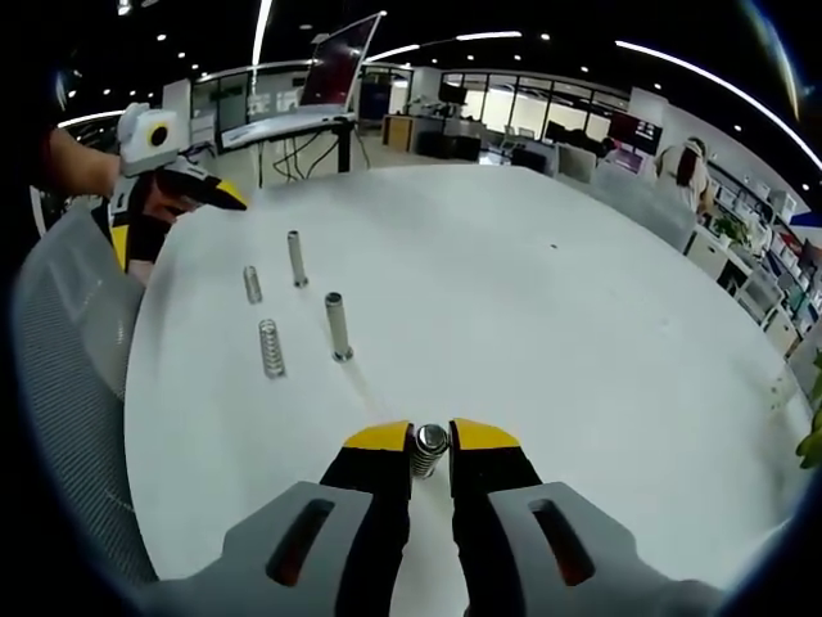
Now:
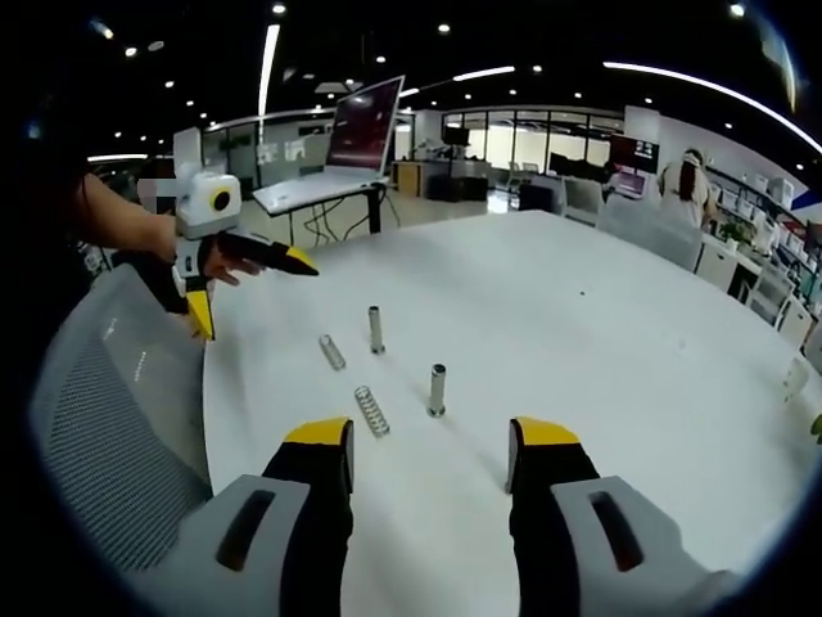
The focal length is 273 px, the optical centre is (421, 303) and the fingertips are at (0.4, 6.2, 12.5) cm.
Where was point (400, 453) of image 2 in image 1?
[292, 398]
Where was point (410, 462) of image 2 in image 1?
[298, 411]
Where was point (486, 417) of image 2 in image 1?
[402, 369]
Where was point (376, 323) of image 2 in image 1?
[297, 251]
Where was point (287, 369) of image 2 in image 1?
[209, 303]
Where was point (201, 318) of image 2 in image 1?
[118, 251]
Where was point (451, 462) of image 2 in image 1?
[345, 418]
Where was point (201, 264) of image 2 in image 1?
[136, 201]
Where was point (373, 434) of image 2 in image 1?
[266, 374]
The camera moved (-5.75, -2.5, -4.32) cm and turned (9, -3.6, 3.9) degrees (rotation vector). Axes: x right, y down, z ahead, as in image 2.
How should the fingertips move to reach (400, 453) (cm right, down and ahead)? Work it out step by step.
Match in image 1: (292, 398)
Lens distortion: too large to triangulate
Estimated depth ≈ 20.1 cm
Right of the camera ≈ -1.8 cm
Down from the camera ≈ 12.4 cm
From the fingertips = (right, down, depth) − fingertips = (-1.8, 12.4, 20.1) − (0.4, 6.2, 12.5) = (-2.2, 6.2, 7.6) cm
Would closing now pinch that exact spot? no
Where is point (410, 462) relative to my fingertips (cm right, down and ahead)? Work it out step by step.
Match in image 1: (298, 411)
Lens distortion: too large to triangulate
Estimated depth ≈ 19.3 cm
Right of the camera ≈ -0.9 cm
Down from the camera ≈ 12.8 cm
From the fingertips = (right, down, depth) − fingertips = (-0.9, 12.8, 19.3) − (0.4, 6.2, 12.5) = (-1.3, 6.6, 6.8) cm
Would closing now pinch that exact spot? no
